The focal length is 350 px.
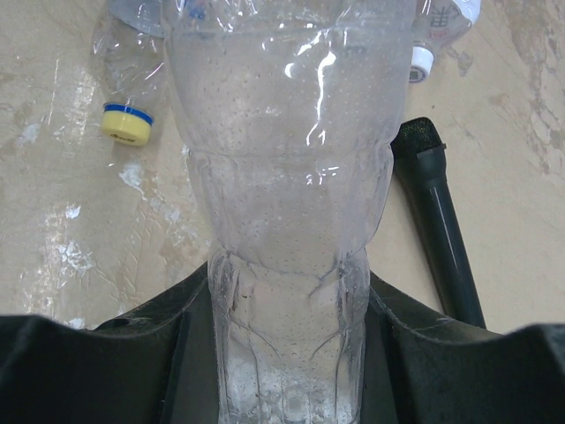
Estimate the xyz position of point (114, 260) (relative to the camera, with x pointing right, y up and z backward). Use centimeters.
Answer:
(-12.5, -3.0, -24.6)

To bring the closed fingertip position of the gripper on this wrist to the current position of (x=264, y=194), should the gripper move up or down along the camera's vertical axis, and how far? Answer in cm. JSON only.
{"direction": "up", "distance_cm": 2.2}

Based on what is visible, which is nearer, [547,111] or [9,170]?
[9,170]

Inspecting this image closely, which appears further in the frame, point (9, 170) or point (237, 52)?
point (9, 170)

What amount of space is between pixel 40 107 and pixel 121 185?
0.074m

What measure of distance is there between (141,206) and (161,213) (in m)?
0.015

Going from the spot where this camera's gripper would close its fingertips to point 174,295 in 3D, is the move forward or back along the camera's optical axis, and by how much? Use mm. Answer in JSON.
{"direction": "back", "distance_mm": 54}

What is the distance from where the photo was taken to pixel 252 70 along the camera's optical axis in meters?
0.064

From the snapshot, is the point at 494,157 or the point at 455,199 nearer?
the point at 455,199

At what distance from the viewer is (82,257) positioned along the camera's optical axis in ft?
0.784

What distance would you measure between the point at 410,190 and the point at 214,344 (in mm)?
264

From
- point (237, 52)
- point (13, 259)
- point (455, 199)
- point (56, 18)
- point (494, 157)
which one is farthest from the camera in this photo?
point (494, 157)

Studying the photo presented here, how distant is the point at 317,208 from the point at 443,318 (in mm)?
40

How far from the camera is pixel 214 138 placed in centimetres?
7.0

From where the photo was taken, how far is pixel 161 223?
259 mm

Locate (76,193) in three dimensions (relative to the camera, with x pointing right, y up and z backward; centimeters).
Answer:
(-14.9, 1.6, -24.1)

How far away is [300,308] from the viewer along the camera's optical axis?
7.9cm

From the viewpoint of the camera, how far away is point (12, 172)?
9.00 inches

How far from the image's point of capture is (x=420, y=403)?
61 mm

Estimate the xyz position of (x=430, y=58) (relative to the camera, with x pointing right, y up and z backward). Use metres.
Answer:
(0.122, 0.138, -0.299)

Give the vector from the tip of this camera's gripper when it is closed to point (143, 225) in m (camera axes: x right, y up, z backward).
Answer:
(-0.106, 0.012, -0.105)

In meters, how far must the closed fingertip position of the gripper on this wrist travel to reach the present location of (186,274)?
0.139

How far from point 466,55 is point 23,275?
0.467 metres

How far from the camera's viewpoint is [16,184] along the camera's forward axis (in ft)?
0.750

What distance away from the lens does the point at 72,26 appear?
0.248 metres

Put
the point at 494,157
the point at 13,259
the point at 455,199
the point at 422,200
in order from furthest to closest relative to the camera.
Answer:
the point at 494,157
the point at 455,199
the point at 422,200
the point at 13,259

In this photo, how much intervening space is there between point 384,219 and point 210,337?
26.1 centimetres
